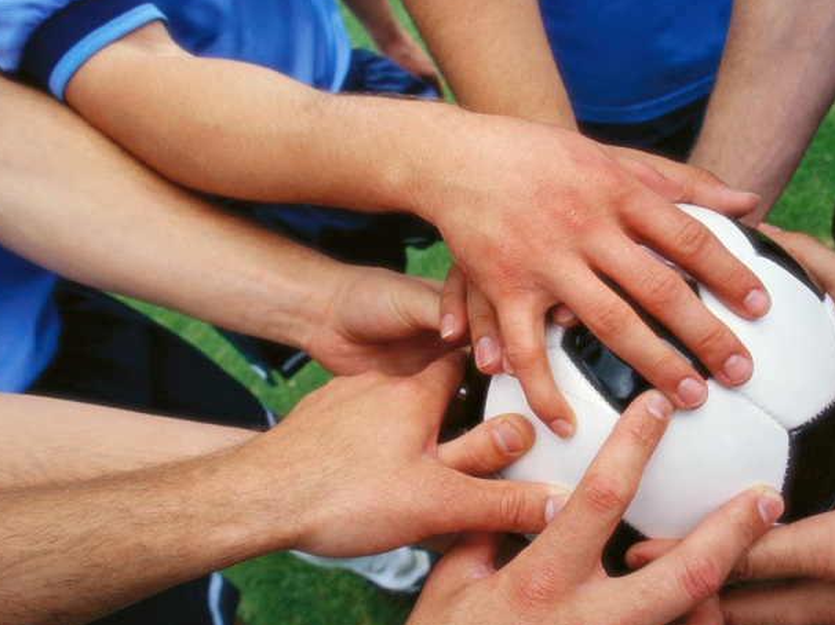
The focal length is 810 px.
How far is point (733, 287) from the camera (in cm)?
45.5
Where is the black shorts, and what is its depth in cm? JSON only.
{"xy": [164, 622], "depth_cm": 61.1}
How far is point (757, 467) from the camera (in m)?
0.449
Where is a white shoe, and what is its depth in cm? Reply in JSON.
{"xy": [383, 567], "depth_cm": 87.1}
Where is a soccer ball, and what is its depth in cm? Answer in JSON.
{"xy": [732, 420], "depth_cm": 44.5}
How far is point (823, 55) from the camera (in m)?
0.597
